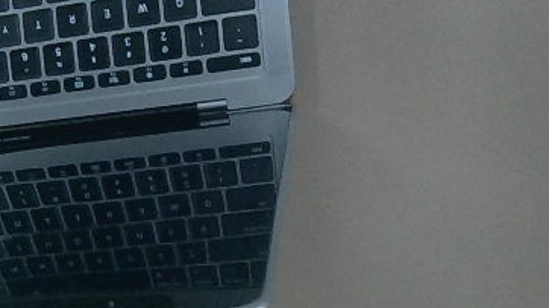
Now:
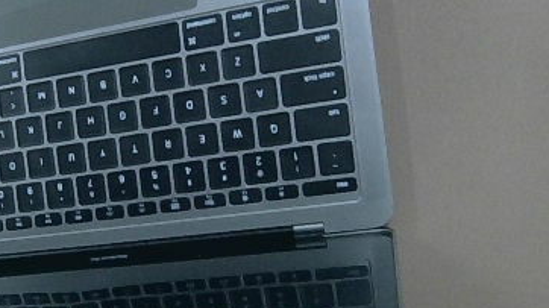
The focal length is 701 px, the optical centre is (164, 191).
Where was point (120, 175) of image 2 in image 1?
[23, 52]
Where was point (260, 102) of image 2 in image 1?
out of view
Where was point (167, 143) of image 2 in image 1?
[71, 18]
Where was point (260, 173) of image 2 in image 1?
[164, 49]
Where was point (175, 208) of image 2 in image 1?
[78, 87]
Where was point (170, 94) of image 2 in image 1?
out of view
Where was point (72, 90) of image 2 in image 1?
out of view
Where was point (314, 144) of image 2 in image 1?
[219, 19]
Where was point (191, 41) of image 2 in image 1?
out of view
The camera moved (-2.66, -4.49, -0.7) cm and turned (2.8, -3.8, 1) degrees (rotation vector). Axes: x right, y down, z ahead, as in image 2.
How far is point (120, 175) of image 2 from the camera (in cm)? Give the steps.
Same point in image 1: (23, 52)
Lens distortion: small
Without the rotation = (23, 52) rotated by (-2.8, 3.8, -1) degrees = (70, 91)
Shift in y = 91 - 175 = -84 px
Pixels from centre = 91 - 191 = -100 px
Depth = (focal length * move down - pixels from centre * move ahead) / shift = (701 * (-4.49) - (-100) * (-0.7)) / (-84) = (-3147.49 - 70) / (-84) = -3217.49 / (-84) = 38.3 cm
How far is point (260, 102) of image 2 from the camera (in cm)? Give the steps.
Same point in image 1: out of view, so can't triangulate
Depth by eye ≈ 35.7 cm
